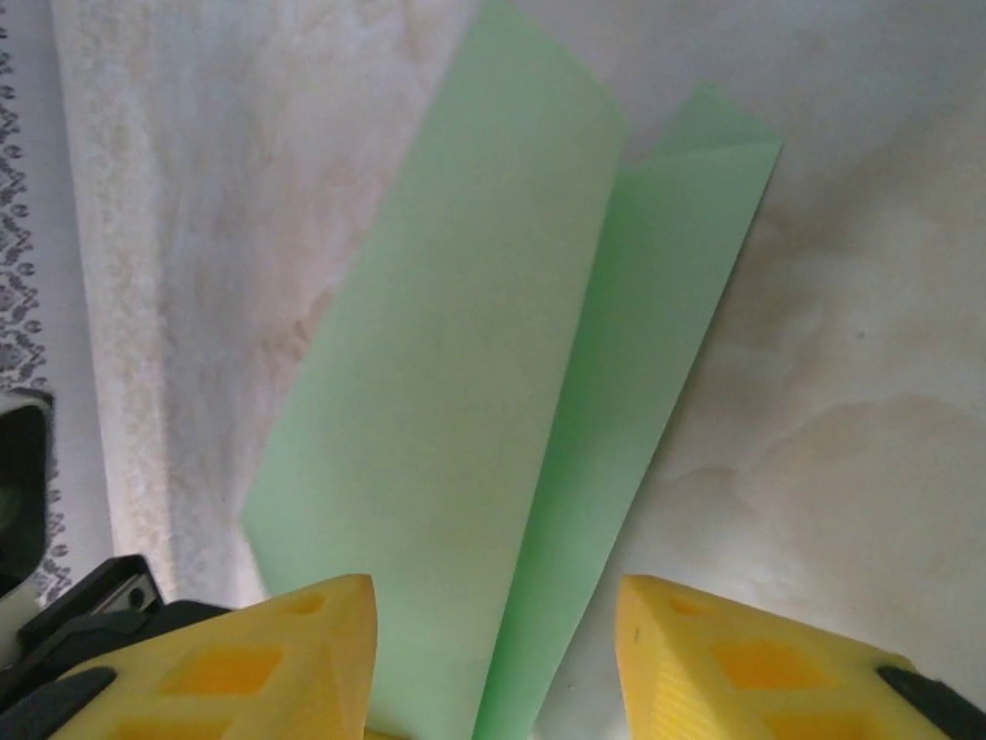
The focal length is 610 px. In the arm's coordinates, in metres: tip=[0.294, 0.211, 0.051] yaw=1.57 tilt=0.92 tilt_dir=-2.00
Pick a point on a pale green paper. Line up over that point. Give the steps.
Pale green paper: pixel (683, 207)
Going straight down, the gripper lands at: (654, 540)
Gap right in the image ≈ 0.005 m
Gap up in the image ≈ 0.063 m
Image right, in the arm's axes = (cos(yaw), sin(yaw)) = (cos(1.57), sin(1.57)) = (0.001, 1.000)
Image up, in the arm's axes = (-sin(yaw), cos(yaw)) = (-1.000, 0.001)
Move = gap right · image right + gap up · image up = 0.005 · (0.001, 1.000) + 0.063 · (-1.000, 0.001) = (-0.063, 0.005) m
Target = tip + move = (0.294, 0.211) + (-0.063, 0.005) = (0.231, 0.216) m
Length of the move = √((-0.063)² + 0.005²) = 0.063 m
Lined up before the move (within 0.02 m)? 0.063 ≥ 0.02, so no
